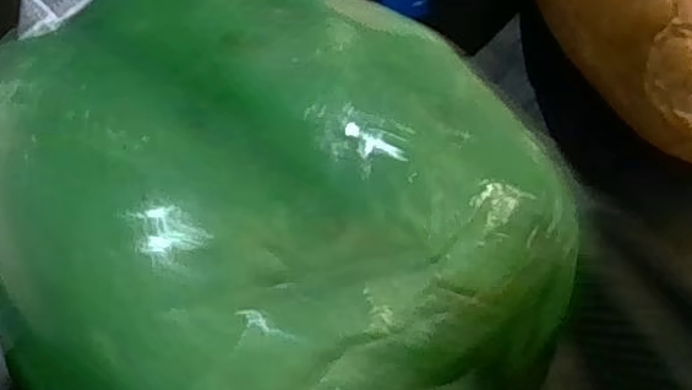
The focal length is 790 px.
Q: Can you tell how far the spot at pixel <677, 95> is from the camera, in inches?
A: 5.5 inches
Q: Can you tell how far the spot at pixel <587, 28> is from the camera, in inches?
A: 5.7 inches
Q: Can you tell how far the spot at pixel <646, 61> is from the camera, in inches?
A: 5.5 inches
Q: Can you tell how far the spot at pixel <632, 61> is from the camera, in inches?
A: 5.6 inches
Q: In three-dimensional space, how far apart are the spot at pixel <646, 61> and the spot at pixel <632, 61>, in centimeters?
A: 0.2 centimeters
